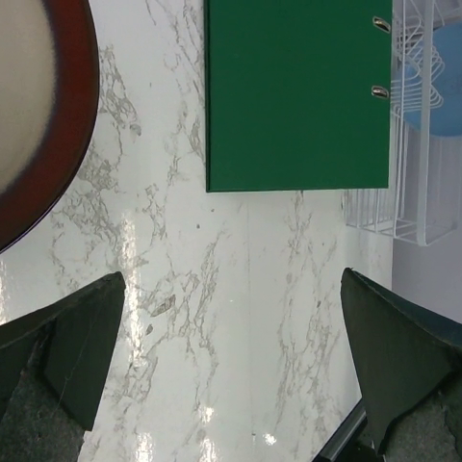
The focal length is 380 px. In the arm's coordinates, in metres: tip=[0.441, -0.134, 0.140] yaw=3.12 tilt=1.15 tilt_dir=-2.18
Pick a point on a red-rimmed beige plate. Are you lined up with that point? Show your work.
Red-rimmed beige plate: pixel (10, 67)
Spot straight below the gripper: (69, 262)
Gap right in the picture: about -0.044 m
Gap up in the picture: about 0.096 m
Picture right, in the arm's axes = (cos(yaw), sin(yaw)) = (cos(3.12), sin(3.12)) = (-1.000, 0.022)
Picture up, in the arm's axes = (-sin(yaw), cos(yaw)) = (-0.022, -1.000)
Move = gap right * picture right + gap up * picture up = -0.044 * (-1.000, 0.022) + 0.096 * (-0.022, -1.000) = (0.042, -0.097) m
Goal = tip + move = (0.441, -0.134) + (0.042, -0.097) = (0.483, -0.231) m
Distance to move = sqrt(0.042^2 + (-0.097)^2) = 0.106 m
Lined up (within 0.02 m)? 0.106 >= 0.02, so no
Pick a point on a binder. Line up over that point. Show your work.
Binder: pixel (298, 71)
Spot straight below the gripper: (69, 262)
Gap right in the picture: about 0.219 m
Gap up in the picture: about 0.176 m
Picture right, in the arm's axes = (cos(yaw), sin(yaw)) = (cos(3.12), sin(3.12)) = (-1.000, 0.022)
Picture up, in the arm's axes = (-sin(yaw), cos(yaw)) = (-0.022, -1.000)
Move = gap right * picture right + gap up * picture up = 0.219 * (-1.000, 0.022) + 0.176 * (-0.022, -1.000) = (-0.223, -0.171) m
Goal = tip + move = (0.441, -0.134) + (-0.223, -0.171) = (0.218, -0.305) m
Distance to move = sqrt((-0.223)^2 + (-0.171)^2) = 0.281 m
Lined up before the move (within 0.02 m)? 0.281 >= 0.02, so no
